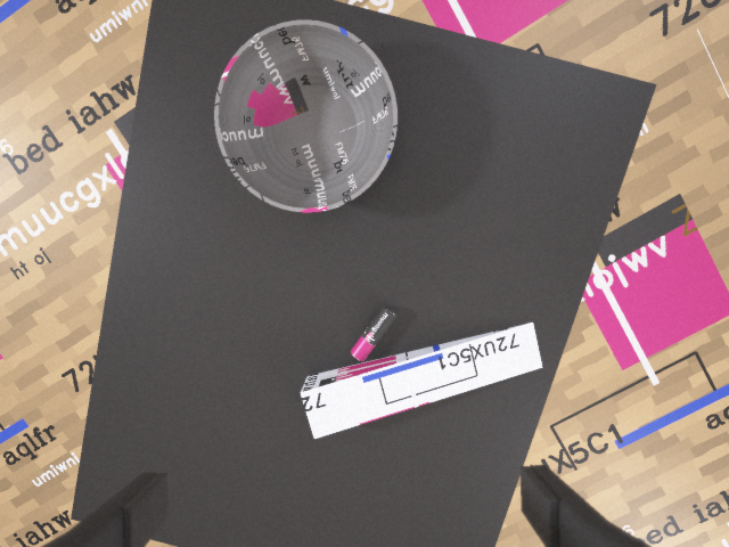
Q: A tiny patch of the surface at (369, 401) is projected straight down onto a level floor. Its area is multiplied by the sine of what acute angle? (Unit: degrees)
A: 80°
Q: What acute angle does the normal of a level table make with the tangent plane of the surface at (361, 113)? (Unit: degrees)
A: 44°
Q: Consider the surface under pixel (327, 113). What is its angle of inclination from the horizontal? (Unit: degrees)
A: 0°
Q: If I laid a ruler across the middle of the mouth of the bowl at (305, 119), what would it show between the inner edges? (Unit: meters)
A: 0.126 metres
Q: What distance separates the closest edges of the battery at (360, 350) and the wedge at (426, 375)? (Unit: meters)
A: 0.004 metres
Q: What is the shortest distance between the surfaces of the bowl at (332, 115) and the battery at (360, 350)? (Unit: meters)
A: 0.097 metres
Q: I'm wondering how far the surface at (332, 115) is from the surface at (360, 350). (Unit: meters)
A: 0.195 metres
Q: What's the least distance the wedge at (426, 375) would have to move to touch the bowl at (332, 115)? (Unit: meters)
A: 0.139 metres
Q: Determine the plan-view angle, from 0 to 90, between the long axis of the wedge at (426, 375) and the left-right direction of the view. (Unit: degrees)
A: 15°
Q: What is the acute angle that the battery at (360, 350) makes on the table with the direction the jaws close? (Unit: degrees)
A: 54°
